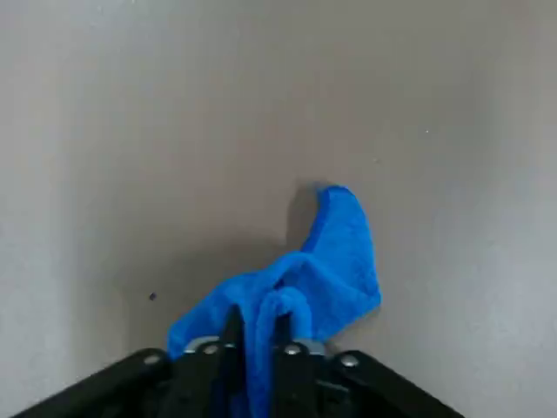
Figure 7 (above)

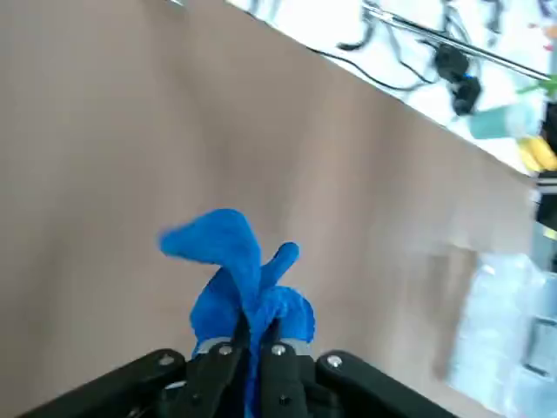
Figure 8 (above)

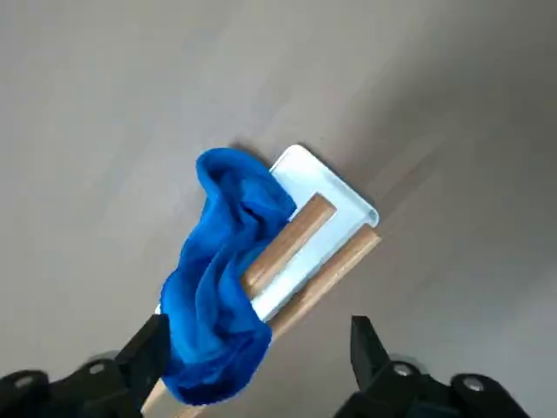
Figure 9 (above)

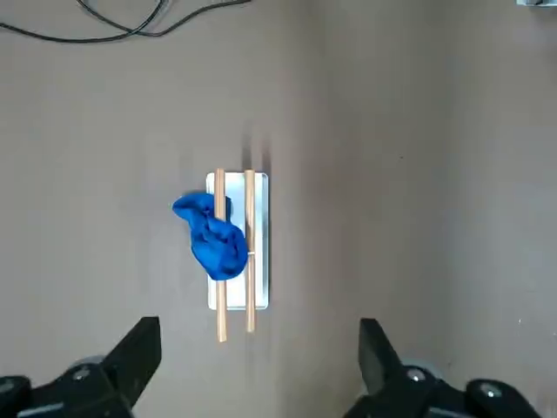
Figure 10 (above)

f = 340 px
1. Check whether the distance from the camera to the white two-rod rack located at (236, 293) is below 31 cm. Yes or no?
no
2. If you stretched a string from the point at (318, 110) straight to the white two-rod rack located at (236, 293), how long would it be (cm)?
Roughly 35.1 cm.
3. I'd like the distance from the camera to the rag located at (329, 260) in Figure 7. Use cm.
Approximately 16.9 cm.
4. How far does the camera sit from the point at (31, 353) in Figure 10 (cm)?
Maybe 59.2 cm.
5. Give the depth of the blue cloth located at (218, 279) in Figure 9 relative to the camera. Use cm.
Looks like 21.5 cm.
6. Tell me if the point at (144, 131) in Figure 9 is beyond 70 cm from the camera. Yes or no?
no
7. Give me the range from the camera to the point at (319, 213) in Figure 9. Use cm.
Depth: 19.1 cm.
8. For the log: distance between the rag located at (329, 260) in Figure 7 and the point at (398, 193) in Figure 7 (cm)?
Roughly 5.5 cm in a straight line.
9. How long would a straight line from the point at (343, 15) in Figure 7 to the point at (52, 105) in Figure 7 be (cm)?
Estimated: 15.3 cm.
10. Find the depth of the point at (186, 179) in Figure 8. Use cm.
Somewhere near 42.4 cm.
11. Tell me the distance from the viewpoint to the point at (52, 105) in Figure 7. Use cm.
Its depth is about 16.1 cm.
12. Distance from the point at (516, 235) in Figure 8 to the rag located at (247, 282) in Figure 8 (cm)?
It comes to 114.7 cm.
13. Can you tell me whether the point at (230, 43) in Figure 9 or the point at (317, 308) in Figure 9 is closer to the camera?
The point at (230, 43) in Figure 9 is closer.
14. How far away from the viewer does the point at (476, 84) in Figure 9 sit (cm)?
27.5 cm.
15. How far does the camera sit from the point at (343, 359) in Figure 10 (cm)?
Looks like 61.9 cm.
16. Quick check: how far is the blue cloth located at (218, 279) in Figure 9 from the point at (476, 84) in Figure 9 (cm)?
The distance is about 25.7 cm.
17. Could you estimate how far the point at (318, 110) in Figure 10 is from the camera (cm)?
Roughly 58.4 cm.
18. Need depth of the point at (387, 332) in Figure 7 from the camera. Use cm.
Close to 18.7 cm.
